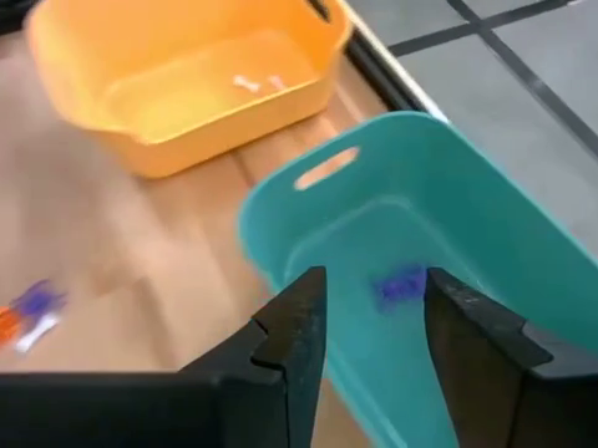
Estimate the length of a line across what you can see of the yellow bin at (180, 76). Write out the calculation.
Actual span ≈ 19.2 cm
Opposite edges: (46, 88), (333, 88)
Apparent span = 333 - 46 = 287 px
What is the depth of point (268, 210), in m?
0.233
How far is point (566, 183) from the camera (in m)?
1.360
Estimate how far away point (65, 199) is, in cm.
30.0
